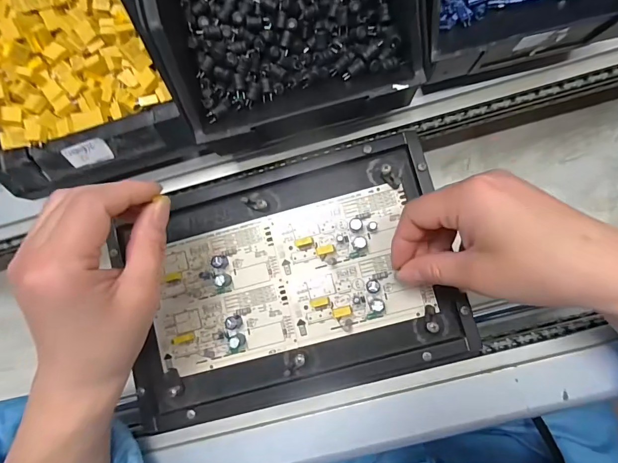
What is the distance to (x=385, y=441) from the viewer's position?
281mm

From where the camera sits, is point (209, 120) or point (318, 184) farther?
point (318, 184)

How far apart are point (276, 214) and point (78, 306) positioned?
156 mm

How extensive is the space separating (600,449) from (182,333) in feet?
1.513

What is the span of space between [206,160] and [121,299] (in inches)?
5.52

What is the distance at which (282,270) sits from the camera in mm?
297

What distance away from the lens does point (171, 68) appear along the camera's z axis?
0.713ft

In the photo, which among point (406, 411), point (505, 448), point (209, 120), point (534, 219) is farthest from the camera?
point (505, 448)

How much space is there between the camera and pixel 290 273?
296 millimetres

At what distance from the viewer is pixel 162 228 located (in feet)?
0.735

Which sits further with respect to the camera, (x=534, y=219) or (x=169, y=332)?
(x=169, y=332)

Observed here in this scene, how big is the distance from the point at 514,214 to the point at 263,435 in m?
0.221

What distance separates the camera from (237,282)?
29.9cm

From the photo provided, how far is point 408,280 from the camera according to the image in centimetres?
24.8

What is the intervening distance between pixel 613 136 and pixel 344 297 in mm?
336

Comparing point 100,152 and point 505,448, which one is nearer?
point 100,152

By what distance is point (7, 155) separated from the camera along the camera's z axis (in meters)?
0.264

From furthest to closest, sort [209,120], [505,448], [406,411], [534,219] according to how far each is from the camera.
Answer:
[505,448], [406,411], [209,120], [534,219]

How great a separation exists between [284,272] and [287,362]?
0.068m

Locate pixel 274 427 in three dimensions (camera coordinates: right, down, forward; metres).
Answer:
(-0.025, 0.142, 0.272)

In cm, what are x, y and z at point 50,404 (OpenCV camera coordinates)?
(-14.2, 9.6, 20.8)

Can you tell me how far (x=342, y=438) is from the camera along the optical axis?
0.279 metres

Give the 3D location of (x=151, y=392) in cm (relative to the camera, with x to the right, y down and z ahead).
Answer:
(-12.2, 12.5, 29.3)
